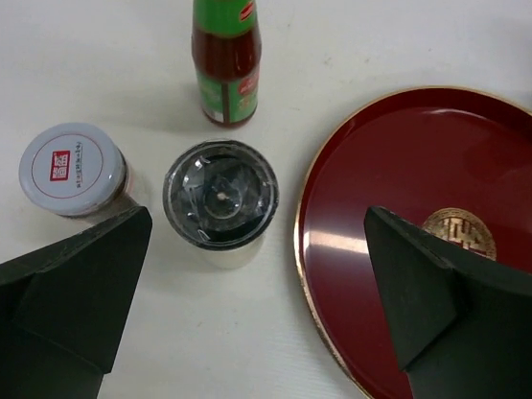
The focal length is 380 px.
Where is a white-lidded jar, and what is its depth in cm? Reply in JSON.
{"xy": [72, 169], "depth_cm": 23.8}
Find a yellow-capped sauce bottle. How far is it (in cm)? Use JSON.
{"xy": [225, 44], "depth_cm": 24.7}
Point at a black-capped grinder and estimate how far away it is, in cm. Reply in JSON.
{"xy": [221, 194], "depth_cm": 20.2}
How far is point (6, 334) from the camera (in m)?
0.07
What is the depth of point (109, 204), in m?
0.25
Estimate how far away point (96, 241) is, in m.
0.10
